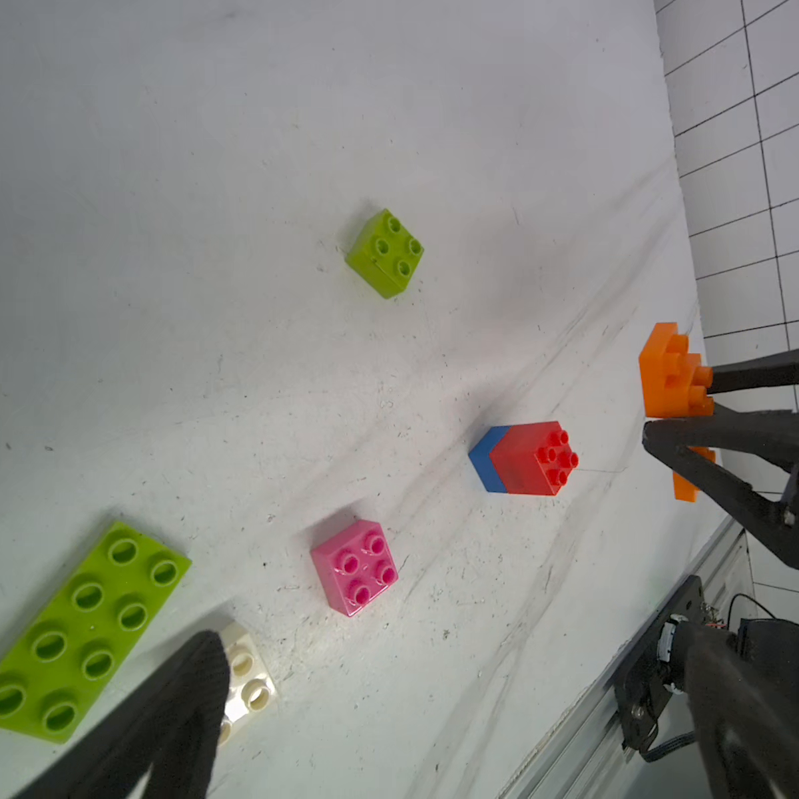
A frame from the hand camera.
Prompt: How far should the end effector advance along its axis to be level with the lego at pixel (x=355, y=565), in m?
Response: 0.100 metres or so.

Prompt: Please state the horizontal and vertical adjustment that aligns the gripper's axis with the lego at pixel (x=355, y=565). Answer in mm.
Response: Aligning the claw with the lego at pixel (x=355, y=565) in the gripper frame takes 51 millimetres left and 78 millimetres down.

